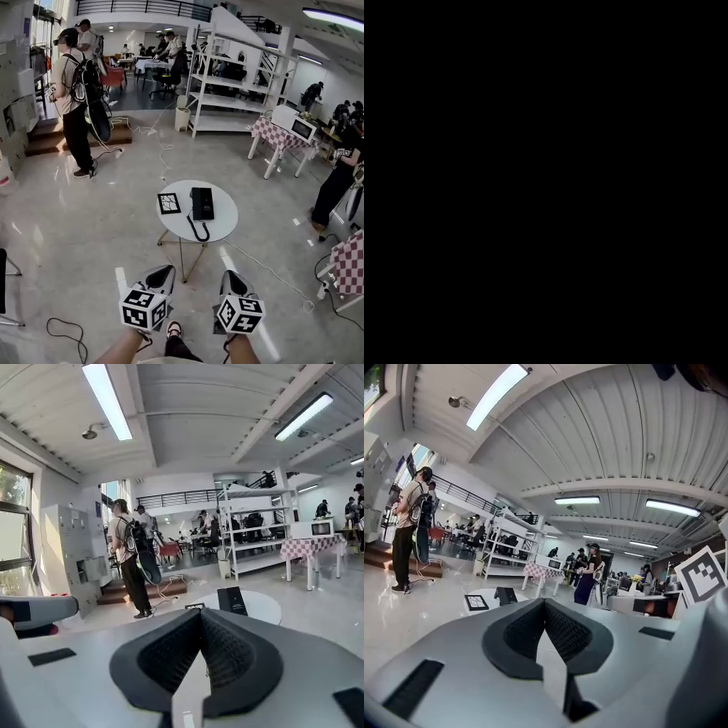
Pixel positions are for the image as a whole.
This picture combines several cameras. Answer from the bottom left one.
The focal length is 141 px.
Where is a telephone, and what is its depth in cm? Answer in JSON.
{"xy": [232, 601], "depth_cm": 62.9}
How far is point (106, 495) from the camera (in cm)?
466.3
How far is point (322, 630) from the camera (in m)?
1.001
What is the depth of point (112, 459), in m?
2.400
